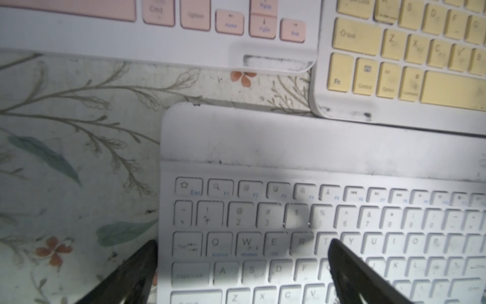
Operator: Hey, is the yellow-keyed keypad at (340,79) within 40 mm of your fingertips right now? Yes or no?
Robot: No
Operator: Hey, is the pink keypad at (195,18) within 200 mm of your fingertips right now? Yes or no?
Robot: Yes
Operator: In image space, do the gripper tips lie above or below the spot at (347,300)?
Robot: Above
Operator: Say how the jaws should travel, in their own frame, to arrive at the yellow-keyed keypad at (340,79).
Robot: Right 55 mm, up 79 mm, forward 41 mm
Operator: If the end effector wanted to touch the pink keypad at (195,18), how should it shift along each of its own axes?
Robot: Left 23 mm, up 105 mm, forward 40 mm
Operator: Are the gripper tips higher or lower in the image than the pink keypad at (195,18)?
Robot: Lower
